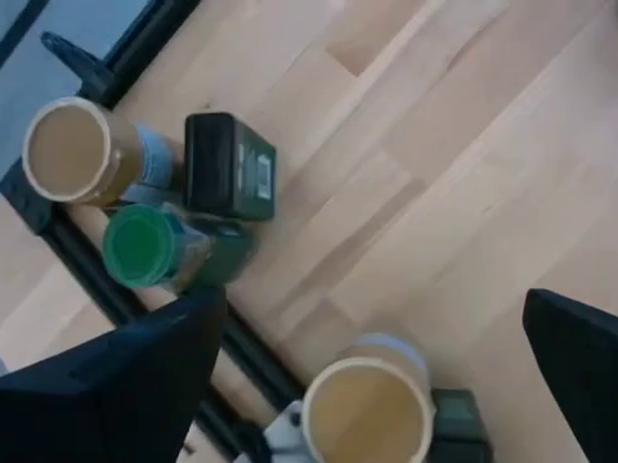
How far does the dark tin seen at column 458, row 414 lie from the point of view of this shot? 9.4 inches
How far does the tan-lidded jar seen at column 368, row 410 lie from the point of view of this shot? 7.5 inches
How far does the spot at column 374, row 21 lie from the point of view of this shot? 12.2 inches
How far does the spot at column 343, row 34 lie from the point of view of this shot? 12.5 inches
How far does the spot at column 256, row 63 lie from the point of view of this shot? 13.1 inches
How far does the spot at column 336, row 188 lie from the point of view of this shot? 12.3 inches
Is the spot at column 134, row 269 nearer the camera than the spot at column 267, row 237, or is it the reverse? The spot at column 134, row 269
